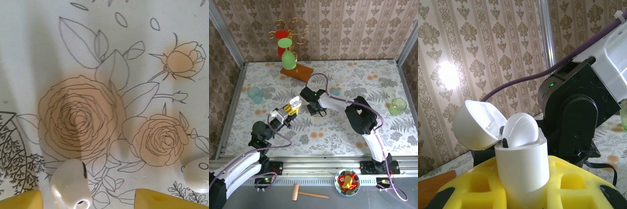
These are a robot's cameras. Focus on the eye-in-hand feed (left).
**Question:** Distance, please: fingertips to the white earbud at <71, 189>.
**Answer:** Around 1.3 centimetres, I'd say.

